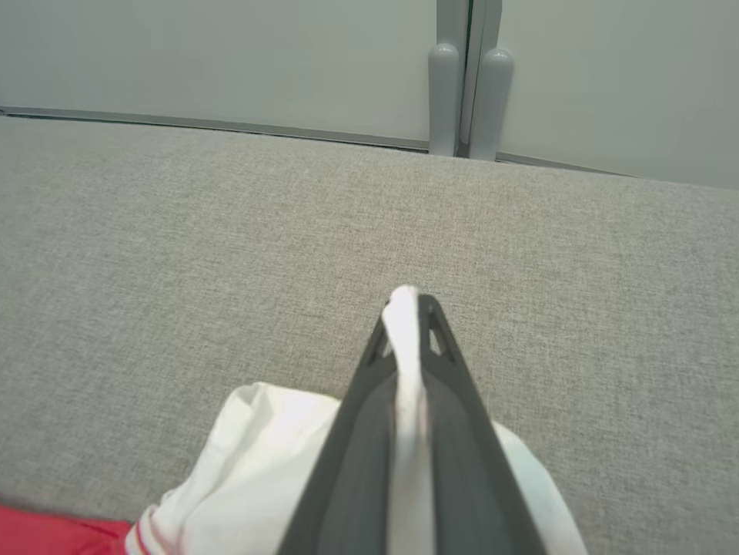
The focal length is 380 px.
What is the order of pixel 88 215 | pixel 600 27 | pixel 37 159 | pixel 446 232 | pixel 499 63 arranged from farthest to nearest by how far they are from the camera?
pixel 499 63 > pixel 600 27 > pixel 37 159 > pixel 88 215 > pixel 446 232

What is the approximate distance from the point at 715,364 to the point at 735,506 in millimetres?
53

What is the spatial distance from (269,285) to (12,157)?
225 mm

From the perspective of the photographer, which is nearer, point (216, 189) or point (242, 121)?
point (216, 189)

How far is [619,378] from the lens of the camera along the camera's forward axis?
146 mm

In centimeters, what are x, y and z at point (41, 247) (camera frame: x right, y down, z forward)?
(-17.9, -1.6, 21.2)

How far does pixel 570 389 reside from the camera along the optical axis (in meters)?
0.146

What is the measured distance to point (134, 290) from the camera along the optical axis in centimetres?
19.0

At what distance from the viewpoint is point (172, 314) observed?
18.1cm

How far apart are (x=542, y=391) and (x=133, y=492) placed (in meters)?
0.162

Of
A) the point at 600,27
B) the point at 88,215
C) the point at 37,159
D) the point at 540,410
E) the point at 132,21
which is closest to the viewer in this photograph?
the point at 540,410

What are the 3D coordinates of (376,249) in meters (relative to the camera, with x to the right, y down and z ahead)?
(0.003, -0.014, 0.189)

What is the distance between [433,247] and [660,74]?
43.1cm

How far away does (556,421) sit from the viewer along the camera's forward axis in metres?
0.141

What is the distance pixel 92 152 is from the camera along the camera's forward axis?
0.256m

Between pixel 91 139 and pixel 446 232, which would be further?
pixel 91 139

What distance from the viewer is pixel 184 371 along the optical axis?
16.7 centimetres

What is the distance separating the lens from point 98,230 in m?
0.214

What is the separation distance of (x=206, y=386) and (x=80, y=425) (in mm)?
54

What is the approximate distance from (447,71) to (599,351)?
440 mm

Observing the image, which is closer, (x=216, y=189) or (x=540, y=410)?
(x=540, y=410)

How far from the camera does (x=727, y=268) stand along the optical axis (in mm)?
166

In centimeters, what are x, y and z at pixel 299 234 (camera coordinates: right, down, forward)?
(-3.6, -2.2, 19.8)
